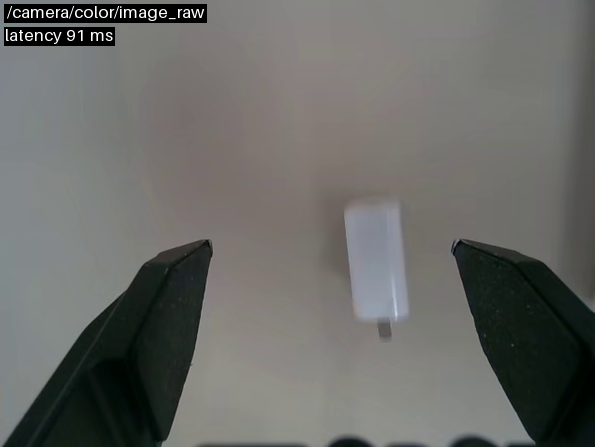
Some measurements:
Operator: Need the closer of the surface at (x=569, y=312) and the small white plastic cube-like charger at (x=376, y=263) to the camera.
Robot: surface at (x=569, y=312)
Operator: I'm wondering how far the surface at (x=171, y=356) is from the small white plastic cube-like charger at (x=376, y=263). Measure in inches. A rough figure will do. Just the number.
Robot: 4
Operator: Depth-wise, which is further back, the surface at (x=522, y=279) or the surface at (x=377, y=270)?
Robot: surface at (x=377, y=270)
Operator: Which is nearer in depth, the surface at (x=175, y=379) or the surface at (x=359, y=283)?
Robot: surface at (x=175, y=379)
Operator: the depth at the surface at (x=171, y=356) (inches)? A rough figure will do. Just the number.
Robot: 3
